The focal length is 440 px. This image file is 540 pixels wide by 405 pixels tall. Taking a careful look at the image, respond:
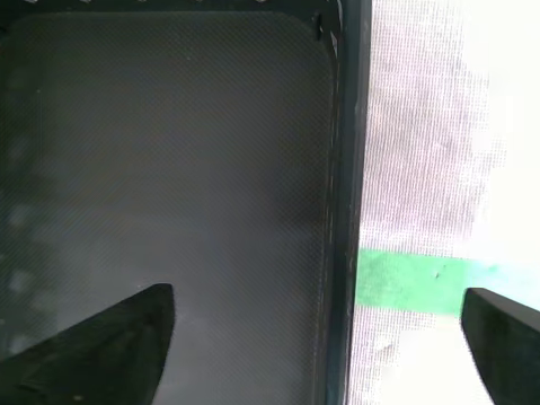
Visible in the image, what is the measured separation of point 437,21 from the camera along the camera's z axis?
0.447 ft

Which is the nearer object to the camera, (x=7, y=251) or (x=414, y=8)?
(x=414, y=8)

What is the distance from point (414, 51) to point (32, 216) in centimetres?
14.3

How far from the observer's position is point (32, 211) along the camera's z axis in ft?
0.52

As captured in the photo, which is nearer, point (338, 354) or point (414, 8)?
point (338, 354)

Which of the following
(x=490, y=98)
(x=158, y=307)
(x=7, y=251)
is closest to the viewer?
(x=158, y=307)

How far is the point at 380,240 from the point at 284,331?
0.04 meters

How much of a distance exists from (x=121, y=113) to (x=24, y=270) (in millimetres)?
68

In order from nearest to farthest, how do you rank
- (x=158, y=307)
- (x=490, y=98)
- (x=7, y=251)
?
1. (x=158, y=307)
2. (x=490, y=98)
3. (x=7, y=251)

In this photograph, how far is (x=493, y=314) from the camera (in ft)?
0.29

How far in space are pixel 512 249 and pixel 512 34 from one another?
67mm

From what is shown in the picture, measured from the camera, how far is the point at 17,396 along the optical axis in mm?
54

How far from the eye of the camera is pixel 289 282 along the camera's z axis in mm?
145

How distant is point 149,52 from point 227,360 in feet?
0.35

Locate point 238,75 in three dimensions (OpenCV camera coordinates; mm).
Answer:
(-10, -41, 144)

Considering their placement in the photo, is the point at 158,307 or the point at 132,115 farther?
the point at 132,115

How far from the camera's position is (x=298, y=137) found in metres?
0.14

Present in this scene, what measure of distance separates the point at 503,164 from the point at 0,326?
0.19 metres

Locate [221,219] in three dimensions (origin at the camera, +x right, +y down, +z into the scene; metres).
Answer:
(-0.016, 0.006, 0.148)

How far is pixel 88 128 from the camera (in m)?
0.15

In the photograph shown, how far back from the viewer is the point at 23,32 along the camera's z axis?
0.508 feet

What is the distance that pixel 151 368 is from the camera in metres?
0.09

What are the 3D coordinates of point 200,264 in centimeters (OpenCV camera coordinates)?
(-2.4, 2.1, 15.0)
